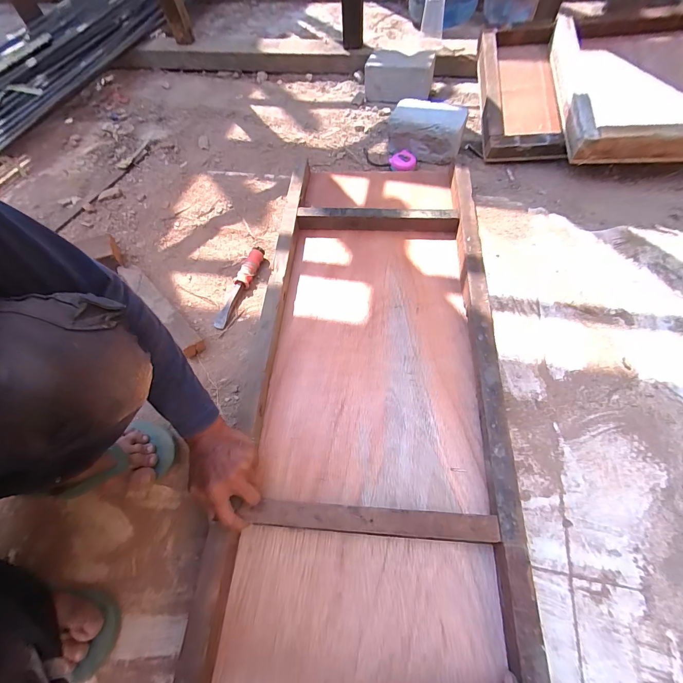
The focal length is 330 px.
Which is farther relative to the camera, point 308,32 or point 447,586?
point 308,32

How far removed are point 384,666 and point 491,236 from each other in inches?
30.77

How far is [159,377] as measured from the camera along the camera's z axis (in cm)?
41.2

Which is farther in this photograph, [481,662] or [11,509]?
[11,509]

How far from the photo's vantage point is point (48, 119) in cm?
114.0

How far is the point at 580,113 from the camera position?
769mm

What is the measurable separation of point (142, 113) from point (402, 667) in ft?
5.338

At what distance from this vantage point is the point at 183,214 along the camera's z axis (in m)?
0.858

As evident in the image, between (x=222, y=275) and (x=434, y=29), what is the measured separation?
4.090ft

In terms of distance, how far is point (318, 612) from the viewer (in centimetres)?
41.6

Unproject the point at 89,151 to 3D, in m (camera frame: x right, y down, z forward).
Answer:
(-0.800, -0.602, 1.063)

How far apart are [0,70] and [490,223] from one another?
5.405ft

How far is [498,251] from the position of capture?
0.741 m

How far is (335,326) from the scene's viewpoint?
2.091 ft

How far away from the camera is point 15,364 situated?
0.221 metres

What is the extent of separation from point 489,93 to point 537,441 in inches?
35.15

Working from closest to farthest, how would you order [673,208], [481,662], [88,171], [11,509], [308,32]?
[481,662] → [11,509] → [673,208] → [88,171] → [308,32]

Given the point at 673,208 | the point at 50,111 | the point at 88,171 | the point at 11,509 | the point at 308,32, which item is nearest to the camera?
the point at 11,509

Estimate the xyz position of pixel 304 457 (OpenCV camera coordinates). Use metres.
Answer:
(-0.058, 0.181, 0.523)

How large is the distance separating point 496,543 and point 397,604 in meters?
0.148

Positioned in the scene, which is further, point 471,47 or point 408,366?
point 471,47

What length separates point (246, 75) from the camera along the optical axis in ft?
4.198

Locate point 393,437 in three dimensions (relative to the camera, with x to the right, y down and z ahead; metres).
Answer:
(0.082, 0.152, 0.530)
